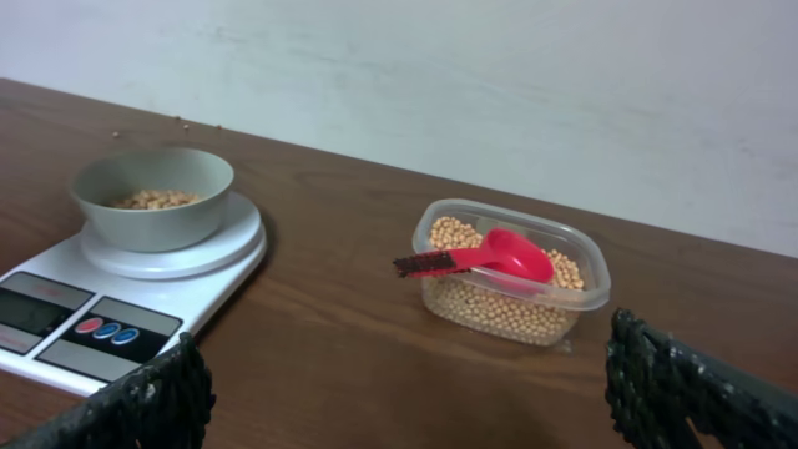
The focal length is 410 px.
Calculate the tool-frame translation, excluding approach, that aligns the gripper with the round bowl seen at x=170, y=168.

Left: 21.3 centimetres, then down: 4.0 centimetres.

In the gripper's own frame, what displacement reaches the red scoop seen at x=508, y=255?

Right: 8.9 centimetres, then down: 8.7 centimetres, then forward: 21.2 centimetres.

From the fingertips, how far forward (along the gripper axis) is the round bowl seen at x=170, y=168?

29.1 centimetres.

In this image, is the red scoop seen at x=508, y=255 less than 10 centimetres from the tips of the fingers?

Nope.

